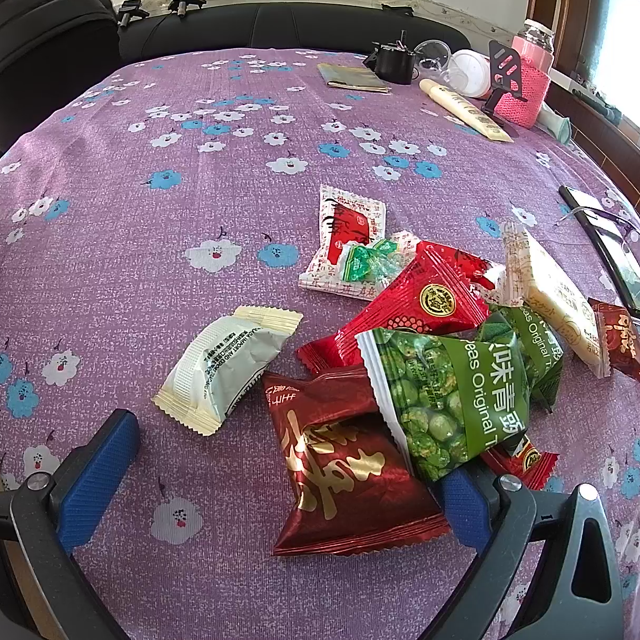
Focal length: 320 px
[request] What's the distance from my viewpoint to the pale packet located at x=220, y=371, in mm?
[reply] About 106 mm
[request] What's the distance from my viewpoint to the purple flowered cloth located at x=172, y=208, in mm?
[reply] About 180 mm
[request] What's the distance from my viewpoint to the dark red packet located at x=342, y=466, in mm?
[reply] About 77 mm
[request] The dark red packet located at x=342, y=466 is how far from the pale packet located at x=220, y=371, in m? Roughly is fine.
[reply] About 0.05 m
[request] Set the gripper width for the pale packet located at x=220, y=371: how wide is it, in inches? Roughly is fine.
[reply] About 1 in
